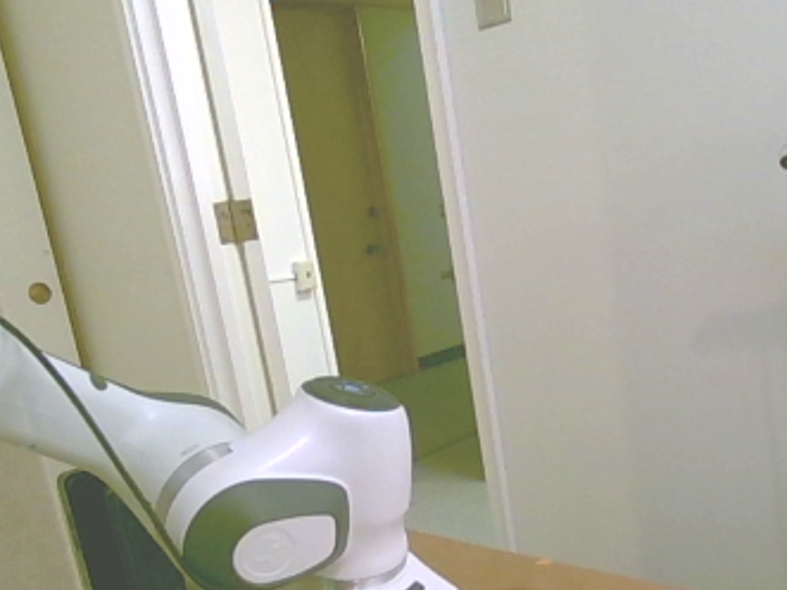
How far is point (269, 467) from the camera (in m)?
0.594
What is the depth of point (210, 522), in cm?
56.9
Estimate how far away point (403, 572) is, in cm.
68.9
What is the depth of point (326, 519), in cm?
60.6
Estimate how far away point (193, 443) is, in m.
0.621
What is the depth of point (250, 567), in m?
0.584
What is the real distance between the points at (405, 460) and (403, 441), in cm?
1.5
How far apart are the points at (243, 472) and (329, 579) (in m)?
0.115
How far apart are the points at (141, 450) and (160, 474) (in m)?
0.036
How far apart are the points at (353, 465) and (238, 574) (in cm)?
10.1
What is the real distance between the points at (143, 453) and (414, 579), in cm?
21.1
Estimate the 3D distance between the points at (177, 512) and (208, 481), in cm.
2.8
